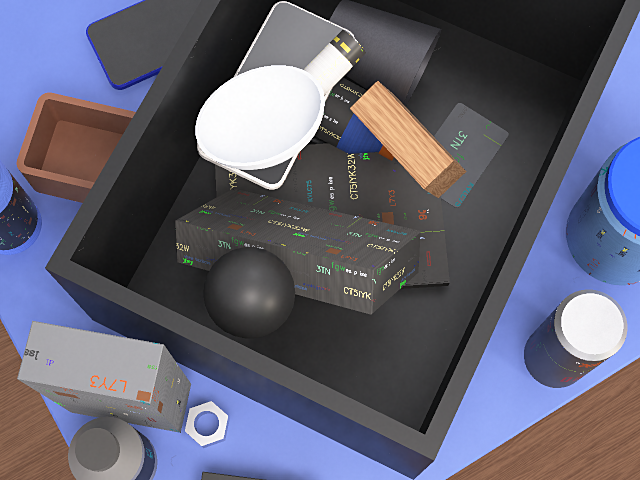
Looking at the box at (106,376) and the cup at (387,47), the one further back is the cup.
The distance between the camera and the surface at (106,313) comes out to eighty-four centimetres.
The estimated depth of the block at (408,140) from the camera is eighty-five centimetres.
